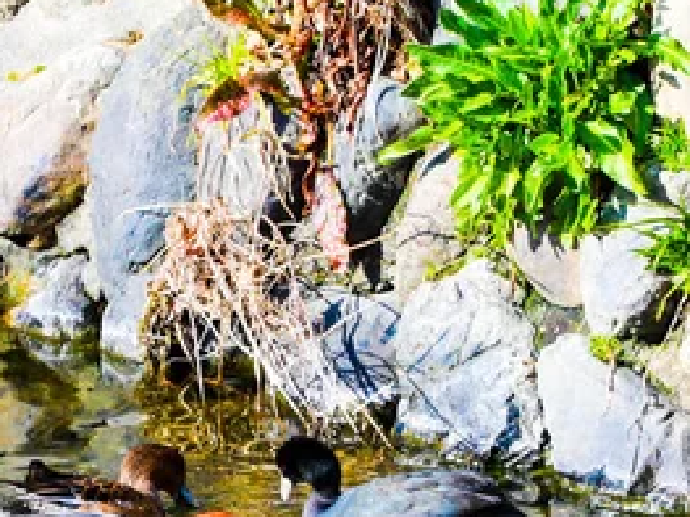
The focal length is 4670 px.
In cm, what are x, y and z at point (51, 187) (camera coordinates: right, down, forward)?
(-145, -35, 2307)

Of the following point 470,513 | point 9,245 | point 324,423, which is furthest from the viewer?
point 9,245

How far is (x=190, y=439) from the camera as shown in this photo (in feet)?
64.8

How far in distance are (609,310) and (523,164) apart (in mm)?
737

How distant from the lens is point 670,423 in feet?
58.1

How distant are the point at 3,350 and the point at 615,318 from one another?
5.14 metres

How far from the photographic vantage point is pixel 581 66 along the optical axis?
18149 millimetres

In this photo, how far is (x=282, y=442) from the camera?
19.4 metres

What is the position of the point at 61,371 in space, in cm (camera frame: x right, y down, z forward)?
(-132, 53, 2185)

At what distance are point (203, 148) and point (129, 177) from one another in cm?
71

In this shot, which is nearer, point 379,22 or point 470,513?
point 470,513

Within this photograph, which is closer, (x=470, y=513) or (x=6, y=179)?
(x=470, y=513)

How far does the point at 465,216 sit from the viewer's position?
1930 centimetres

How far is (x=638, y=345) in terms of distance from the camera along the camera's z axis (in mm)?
18238

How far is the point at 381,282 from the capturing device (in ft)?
67.7

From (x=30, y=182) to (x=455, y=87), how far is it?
491 cm

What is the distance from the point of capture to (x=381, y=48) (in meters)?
20.6

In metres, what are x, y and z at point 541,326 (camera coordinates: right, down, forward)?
(0.80, 0.28, 19.05)

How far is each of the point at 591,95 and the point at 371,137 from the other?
2280 millimetres

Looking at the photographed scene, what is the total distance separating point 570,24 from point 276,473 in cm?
218

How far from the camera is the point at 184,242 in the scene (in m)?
20.6

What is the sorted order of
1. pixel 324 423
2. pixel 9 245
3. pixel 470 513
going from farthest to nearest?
1. pixel 9 245
2. pixel 324 423
3. pixel 470 513
